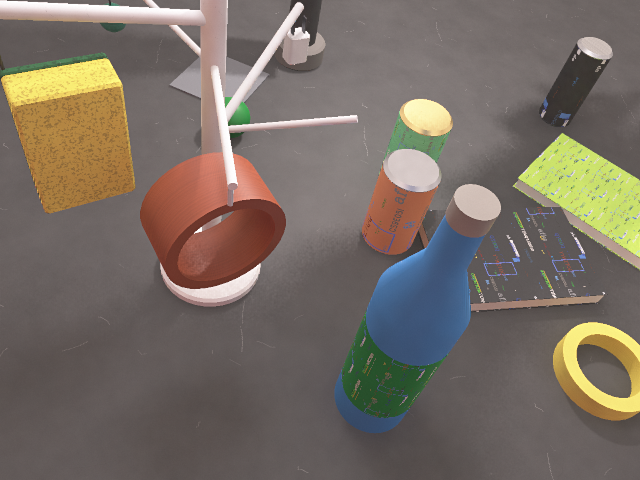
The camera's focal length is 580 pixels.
What distance separates the spot at (x=568, y=211) from the camera? No need to be exact. Don't use digits.
=> Seventy-eight centimetres
For my depth test, please say which of the can near (x=400, y=200) and the spot at (x=499, y=59) is the farther object.
=> The spot at (x=499, y=59)
So how far is the can near (x=400, y=200) from the sponge near (x=72, y=129)? No need to be exact. Don't use digits.
=> Thirty-five centimetres
How far is the sponge near (x=72, y=129) from where the picture was taken? No need to be exact. Don't use digits.
=> Thirty-nine centimetres
From this vantage point, how far off is the spot at (x=56, y=299)? No need to be exact. Don't use digits.
=> Sixty-one centimetres
Depth estimate for the spot at (x=623, y=220), please. No need to be exact. Don't use digits.
=> Seventy-nine centimetres
State how much farther from the camera the spot at (x=300, y=191) is than the spot at (x=276, y=229). No need to be exact. Don't use digits.
=> Thirty-two centimetres
Give the depth of the spot at (x=350, y=6) relative to the camera. No need to be exact. Don't use digits.
=> One hundred six centimetres
